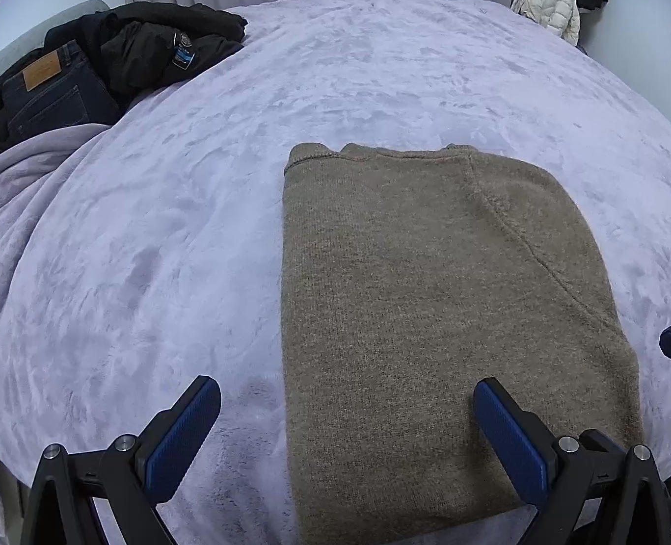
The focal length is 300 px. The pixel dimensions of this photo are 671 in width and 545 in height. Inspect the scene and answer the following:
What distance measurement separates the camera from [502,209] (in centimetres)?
17.9

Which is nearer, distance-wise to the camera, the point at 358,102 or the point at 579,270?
the point at 579,270

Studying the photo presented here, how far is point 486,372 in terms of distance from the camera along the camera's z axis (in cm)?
12.0

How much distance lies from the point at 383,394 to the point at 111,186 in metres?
0.409

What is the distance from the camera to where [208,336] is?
0.187 m

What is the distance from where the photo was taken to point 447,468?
10.2cm

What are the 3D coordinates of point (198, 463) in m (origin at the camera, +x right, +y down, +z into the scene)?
(-0.085, 0.115, 0.144)

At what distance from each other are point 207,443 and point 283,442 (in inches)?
1.95

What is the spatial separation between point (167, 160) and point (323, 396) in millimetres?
345

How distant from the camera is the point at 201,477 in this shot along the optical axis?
0.140 metres

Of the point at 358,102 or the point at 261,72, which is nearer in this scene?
the point at 358,102

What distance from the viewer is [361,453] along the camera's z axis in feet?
0.360

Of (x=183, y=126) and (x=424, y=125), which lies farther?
(x=183, y=126)

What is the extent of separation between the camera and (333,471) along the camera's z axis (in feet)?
0.351

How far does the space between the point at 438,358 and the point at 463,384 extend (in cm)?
1.7

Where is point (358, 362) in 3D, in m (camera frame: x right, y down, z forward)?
(0.010, 0.040, 0.130)

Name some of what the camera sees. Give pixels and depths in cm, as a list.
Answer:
- folded brown sweater (441, 310): 14.2 cm
- lavender blanket (145, 261): 23.4 cm

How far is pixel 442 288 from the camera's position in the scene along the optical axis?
15.0 cm
